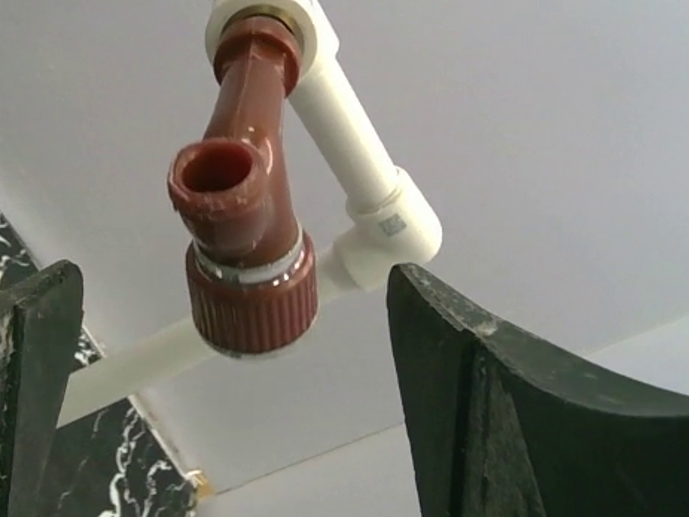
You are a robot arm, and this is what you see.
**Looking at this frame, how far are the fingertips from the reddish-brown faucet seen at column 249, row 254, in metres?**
0.006 m, roughly.

